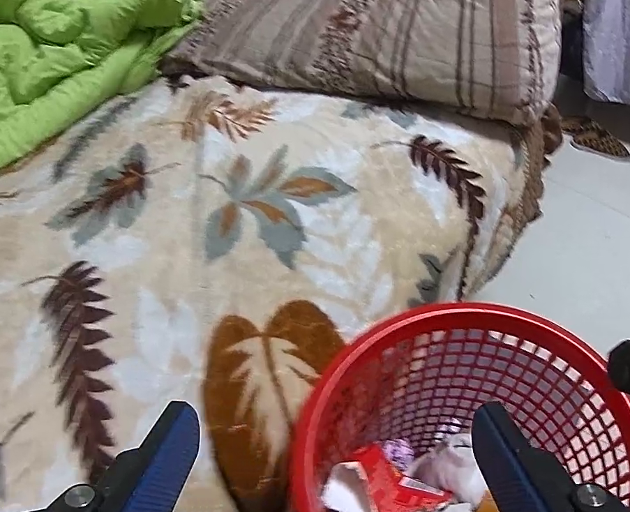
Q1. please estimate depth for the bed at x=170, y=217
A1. Its depth is about 35.4 cm.

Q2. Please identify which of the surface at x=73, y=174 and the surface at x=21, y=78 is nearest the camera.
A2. The surface at x=73, y=174 is nearer.

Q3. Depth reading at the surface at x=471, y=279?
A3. Close to 44.3 cm.

